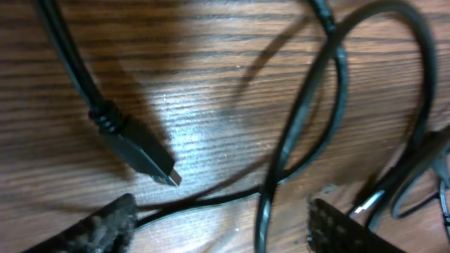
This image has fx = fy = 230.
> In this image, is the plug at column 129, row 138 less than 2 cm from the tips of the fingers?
no
